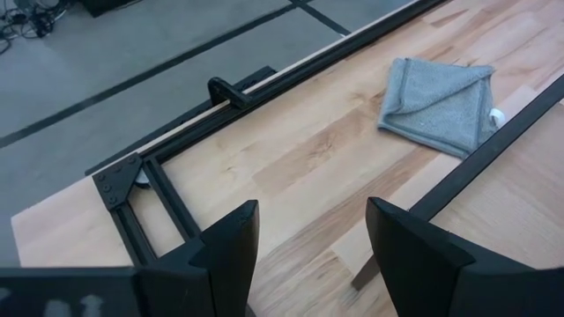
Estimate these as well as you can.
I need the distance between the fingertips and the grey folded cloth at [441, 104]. 39.6 centimeters.
